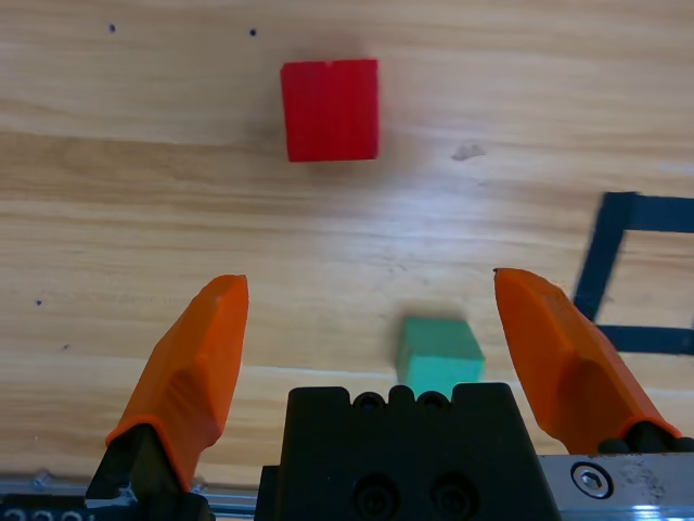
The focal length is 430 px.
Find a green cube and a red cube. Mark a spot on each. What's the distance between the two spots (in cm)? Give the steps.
Green cube: pixel (439, 355), depth ≈ 22.8 cm
Red cube: pixel (331, 97), depth ≈ 17.4 cm
Offset in the image plane ≈ 13.0 cm
Depth offset = 22.8 - 17.4 = 5.4 cm
Distance = sqrt(offset in the image plane^2 + depth offset^2) = sqrt(13.0^2 + 5.4^2) = 14.1 cm
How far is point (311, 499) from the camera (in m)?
0.062
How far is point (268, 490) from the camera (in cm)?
7.2
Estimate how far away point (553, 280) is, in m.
0.252
